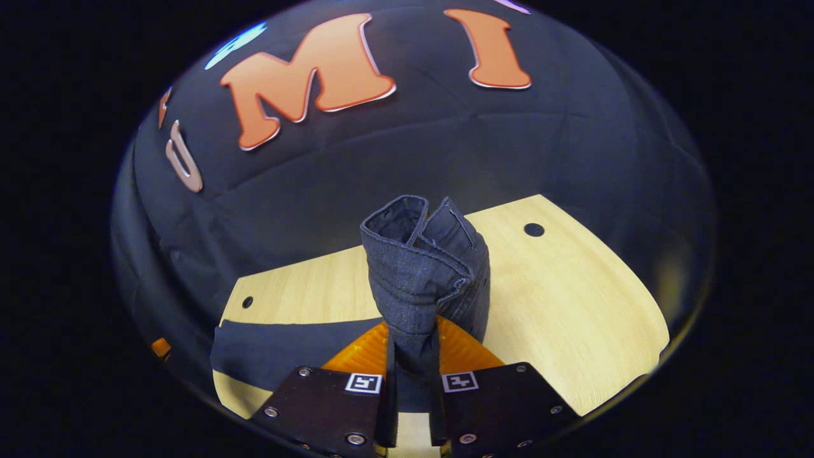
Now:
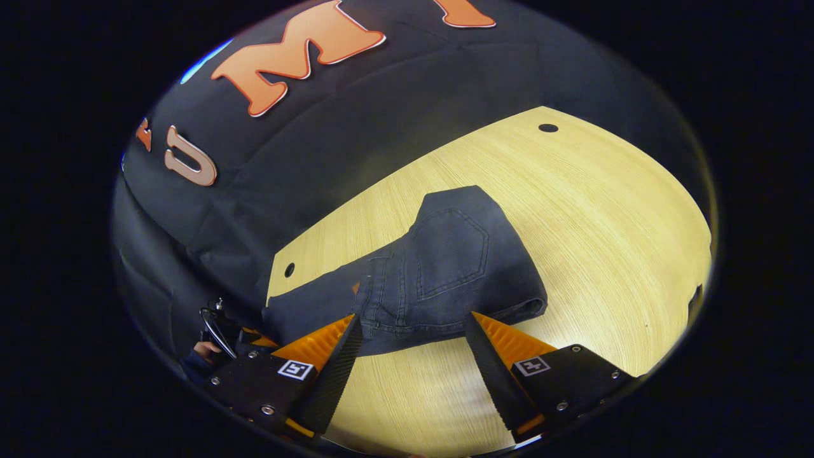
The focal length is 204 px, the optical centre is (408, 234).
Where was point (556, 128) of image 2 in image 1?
[542, 231]
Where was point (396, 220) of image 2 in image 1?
[351, 300]
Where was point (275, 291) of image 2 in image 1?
[230, 315]
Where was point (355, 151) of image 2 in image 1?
[331, 213]
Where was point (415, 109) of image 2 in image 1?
[402, 186]
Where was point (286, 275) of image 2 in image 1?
[243, 305]
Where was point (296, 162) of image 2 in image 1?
[274, 207]
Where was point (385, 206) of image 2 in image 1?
[344, 277]
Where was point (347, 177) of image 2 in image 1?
[319, 235]
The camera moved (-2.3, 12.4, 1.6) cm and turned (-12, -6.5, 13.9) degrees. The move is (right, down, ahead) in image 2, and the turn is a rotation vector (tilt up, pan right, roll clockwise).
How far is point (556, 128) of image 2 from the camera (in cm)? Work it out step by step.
In image 1: (542, 231)
Lens distortion: too large to triangulate
Depth by eye: about 34.8 cm
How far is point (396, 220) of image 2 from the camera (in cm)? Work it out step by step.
In image 1: (351, 300)
Lens distortion: too large to triangulate
Depth by eye: about 43.9 cm
